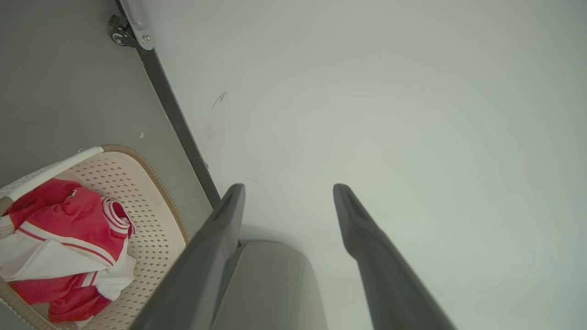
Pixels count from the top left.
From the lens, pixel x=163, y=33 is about five hundred fifteen millimetres away.
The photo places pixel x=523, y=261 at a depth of six hundred fifty-four millimetres.
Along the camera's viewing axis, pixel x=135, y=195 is four hundred six millimetres out.
